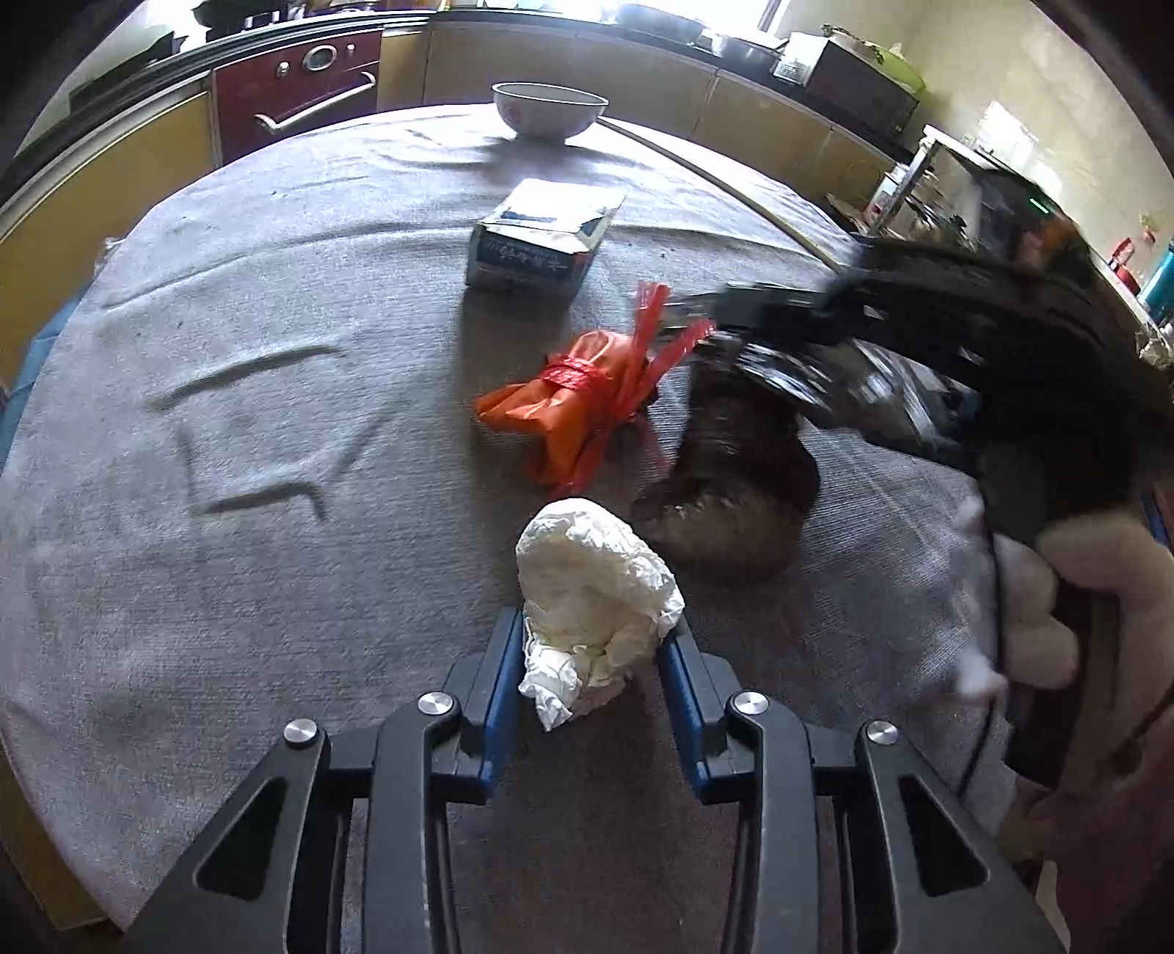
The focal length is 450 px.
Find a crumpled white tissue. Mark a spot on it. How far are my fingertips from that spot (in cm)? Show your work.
Where the fingertips would meet: pixel (584, 623), depth ≈ 13.1 cm
Crumpled white tissue: pixel (594, 579), depth ≈ 10.7 cm
Ahead = object depth − fingertip depth = 10.7 − 13.1 = -2.4 cm
Right of the fingertips ≈ 0.2 cm
Down from the fingertips ≈ -1.7 cm
Straight-line distance = √(ahead² + right² + down²) = √((-2.4)² + 0.2² + (-1.7)²) = 2.9 cm
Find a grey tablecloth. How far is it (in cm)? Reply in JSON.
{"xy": [219, 514], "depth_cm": 12.2}
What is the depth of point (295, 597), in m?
0.12
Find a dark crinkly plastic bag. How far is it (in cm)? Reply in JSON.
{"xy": [734, 470], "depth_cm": 14.2}
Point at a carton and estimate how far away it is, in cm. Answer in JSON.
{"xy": [539, 239], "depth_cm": 17.0}
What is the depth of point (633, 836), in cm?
10.8
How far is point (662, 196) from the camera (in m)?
0.32
